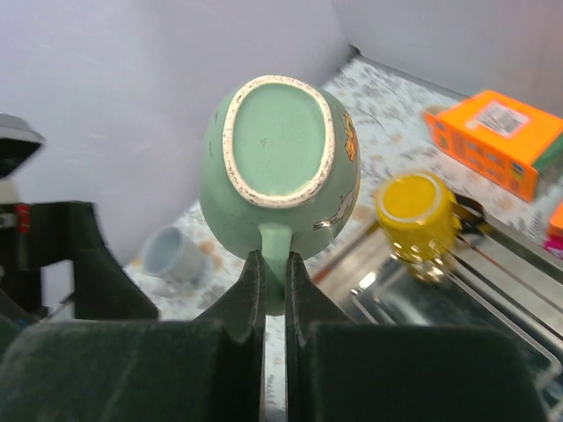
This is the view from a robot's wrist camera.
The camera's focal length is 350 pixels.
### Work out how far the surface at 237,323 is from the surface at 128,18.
About 0.590 meters apart.

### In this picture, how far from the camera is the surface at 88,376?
Estimated at 0.031 meters.

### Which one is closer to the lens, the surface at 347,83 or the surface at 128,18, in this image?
The surface at 128,18, it seems.

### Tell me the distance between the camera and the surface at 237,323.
The camera is 0.076 meters from the surface at 237,323.

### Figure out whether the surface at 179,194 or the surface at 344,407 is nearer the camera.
The surface at 344,407, it seems.

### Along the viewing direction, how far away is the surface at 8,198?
The depth is 0.239 meters.

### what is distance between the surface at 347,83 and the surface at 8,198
My estimate is 0.601 meters.

